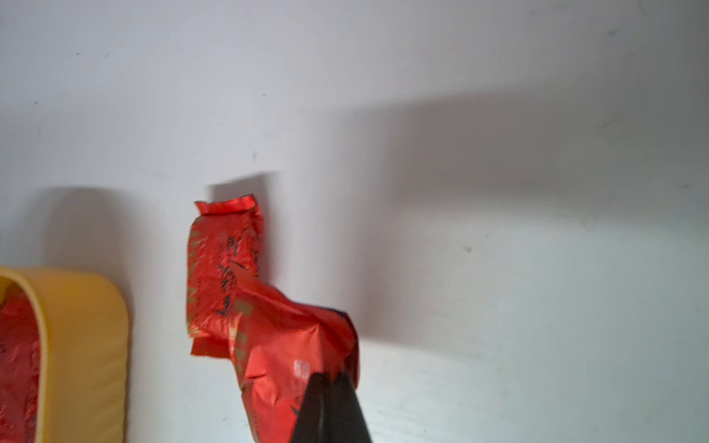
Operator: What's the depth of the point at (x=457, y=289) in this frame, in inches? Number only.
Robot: 6.8
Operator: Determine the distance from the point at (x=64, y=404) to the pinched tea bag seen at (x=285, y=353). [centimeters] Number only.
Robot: 20.1
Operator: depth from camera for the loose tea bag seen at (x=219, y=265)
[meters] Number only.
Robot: 0.190
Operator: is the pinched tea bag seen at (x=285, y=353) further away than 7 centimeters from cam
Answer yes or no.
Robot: Yes
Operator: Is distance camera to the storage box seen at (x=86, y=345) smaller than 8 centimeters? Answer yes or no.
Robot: No
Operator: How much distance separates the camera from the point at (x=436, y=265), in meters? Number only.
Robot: 0.175
